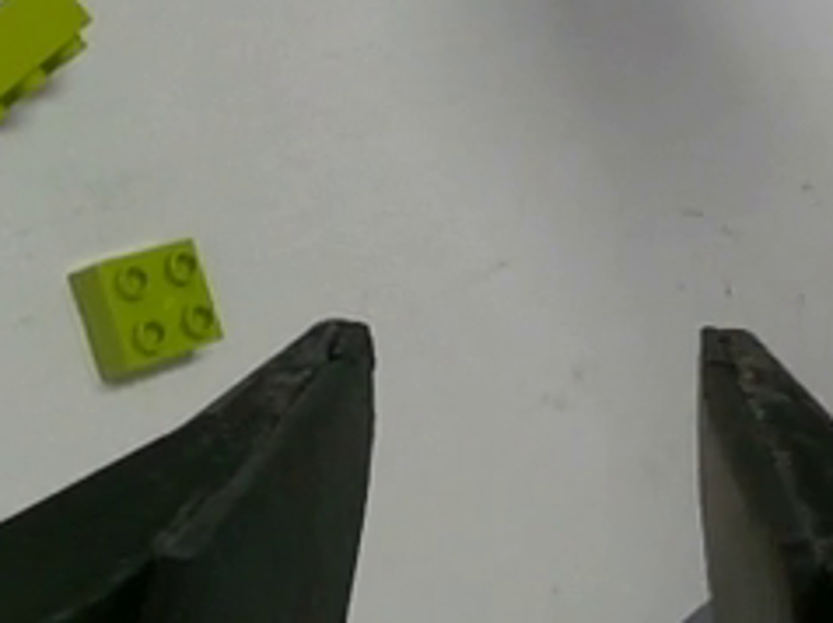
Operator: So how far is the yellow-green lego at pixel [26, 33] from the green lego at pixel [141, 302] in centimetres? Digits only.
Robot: 8.1
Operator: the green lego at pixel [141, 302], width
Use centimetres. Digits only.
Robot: 3.5
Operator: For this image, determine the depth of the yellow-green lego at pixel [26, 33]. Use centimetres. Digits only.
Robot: 36.8
